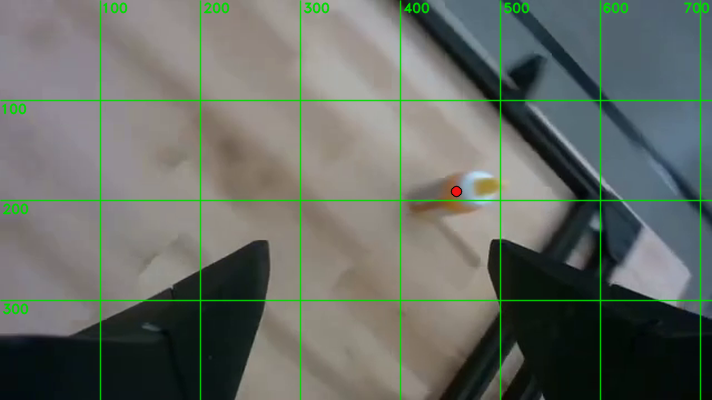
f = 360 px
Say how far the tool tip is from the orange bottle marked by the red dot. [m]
0.187 meters
